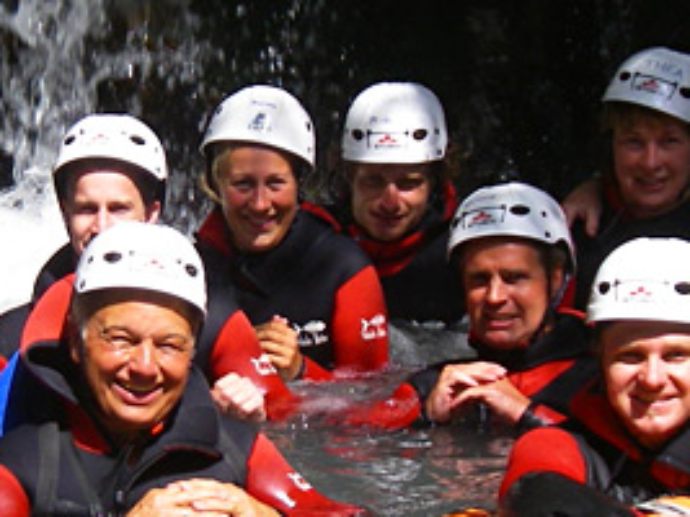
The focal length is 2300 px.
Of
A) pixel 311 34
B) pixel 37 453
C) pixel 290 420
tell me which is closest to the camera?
pixel 37 453

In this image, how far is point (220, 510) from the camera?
5332mm

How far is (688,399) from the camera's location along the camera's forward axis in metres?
5.70

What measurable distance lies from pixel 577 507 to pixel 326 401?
8.34 feet

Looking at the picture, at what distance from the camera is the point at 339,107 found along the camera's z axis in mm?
10989

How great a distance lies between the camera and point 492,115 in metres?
11.0

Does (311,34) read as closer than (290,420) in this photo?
No

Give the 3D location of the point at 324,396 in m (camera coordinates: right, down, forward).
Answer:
(-0.07, 0.47, 7.74)

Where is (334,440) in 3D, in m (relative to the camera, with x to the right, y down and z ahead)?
(-0.03, 0.57, 7.25)

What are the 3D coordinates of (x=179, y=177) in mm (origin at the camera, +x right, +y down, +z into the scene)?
(-818, -403, 11348)

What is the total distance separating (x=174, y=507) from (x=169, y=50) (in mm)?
6058

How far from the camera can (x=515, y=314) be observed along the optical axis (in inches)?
283

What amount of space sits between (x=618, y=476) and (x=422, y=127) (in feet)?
8.82

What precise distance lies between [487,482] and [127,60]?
504 centimetres

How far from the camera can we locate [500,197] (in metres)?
7.23

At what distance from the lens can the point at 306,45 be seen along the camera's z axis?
1105cm

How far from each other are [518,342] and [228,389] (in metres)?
0.95

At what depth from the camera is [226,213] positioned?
8.16m

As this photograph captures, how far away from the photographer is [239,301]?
8163 millimetres

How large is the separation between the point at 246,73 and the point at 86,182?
156 inches

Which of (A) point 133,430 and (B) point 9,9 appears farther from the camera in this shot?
(B) point 9,9

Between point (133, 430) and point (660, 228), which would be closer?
point (133, 430)

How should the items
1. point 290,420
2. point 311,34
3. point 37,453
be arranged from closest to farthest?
point 37,453 < point 290,420 < point 311,34
